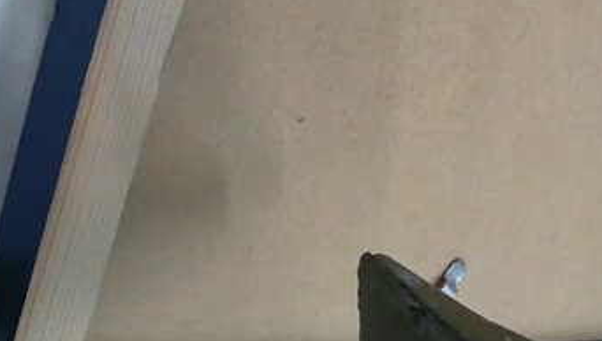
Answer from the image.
[INFO] range delta point (338, 21) minus point (113, 29): 4.6 cm
[INFO] point (210, 308) depth from viewpoint: 18.3 cm
[INFO] direct distance point (278, 162)–point (210, 308): 3.9 cm
[INFO] point (136, 252) range from camera: 16.2 cm
